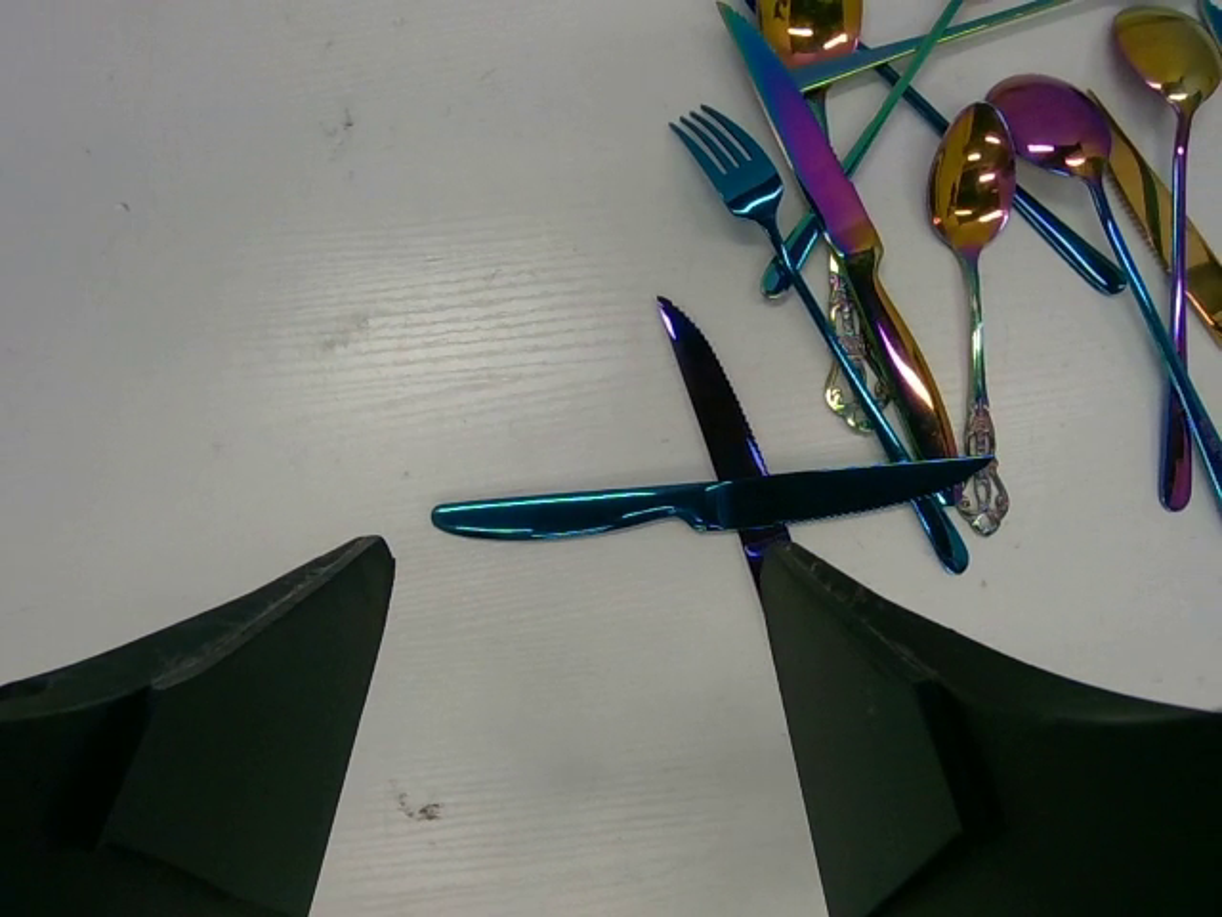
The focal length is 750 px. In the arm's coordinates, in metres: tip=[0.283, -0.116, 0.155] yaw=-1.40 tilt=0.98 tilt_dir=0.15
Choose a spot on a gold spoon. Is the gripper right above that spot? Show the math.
Gold spoon: pixel (974, 180)
Spot straight below the gripper: (579, 548)
Gap right in the picture ≈ 0.150 m
Gap up in the picture ≈ 0.140 m
Picture right, in the arm's axes = (cos(yaw), sin(yaw)) = (cos(-1.40), sin(-1.40)) = (0.170, -0.985)
Picture up, in the arm's axes = (-sin(yaw), cos(yaw)) = (0.985, 0.170)
Move = gap right × picture right + gap up × picture up = 0.150 × (0.170, -0.985) + 0.140 × (0.985, 0.170) = (0.163, -0.124) m
Target = tip + move = (0.283, -0.116) + (0.163, -0.124) = (0.446, -0.240) m
Length of the move = √(0.163² + (-0.124)²) = 0.205 m
Lined up (within 0.02 m)? 0.205 ≥ 0.02, so no
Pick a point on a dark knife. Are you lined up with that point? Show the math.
Dark knife: pixel (736, 457)
Spot straight below the gripper: (579, 548)
Gap right in the picture ≈ 0.060 m
Gap up in the picture ≈ 0.035 m
Picture right, in the arm's axes = (cos(yaw), sin(yaw)) = (cos(-1.40), sin(-1.40)) = (0.170, -0.985)
Picture up, in the arm's axes = (-sin(yaw), cos(yaw)) = (0.985, 0.170)
Move = gap right × picture right + gap up × picture up = 0.060 × (0.170, -0.985) + 0.035 × (0.985, 0.170) = (0.045, -0.053) m
Target = tip + move = (0.283, -0.116) + (0.045, -0.053) = (0.328, -0.169) m
Length of the move = √(0.045² + (-0.053)²) = 0.070 m
Lined up (within 0.02 m)? 0.070 ≥ 0.02, so no
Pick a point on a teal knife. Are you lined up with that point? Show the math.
Teal knife: pixel (791, 497)
Spot straight below the gripper: (579, 548)
Gap right in the picture ≈ 0.081 m
Gap up in the picture ≈ 0.020 m
Picture right, in the arm's axes = (cos(yaw), sin(yaw)) = (cos(-1.40), sin(-1.40)) = (0.170, -0.985)
Picture up, in the arm's axes = (-sin(yaw), cos(yaw)) = (0.985, 0.170)
Move = gap right × picture right + gap up × picture up = 0.081 × (0.170, -0.985) + 0.020 × (0.985, 0.170) = (0.033, -0.076) m
Target = tip + move = (0.283, -0.116) + (0.033, -0.076) = (0.316, -0.192) m
Length of the move = √(0.033² + (-0.076)²) = 0.083 m
Lined up (within 0.02 m)? 0.083 ≥ 0.02, so no
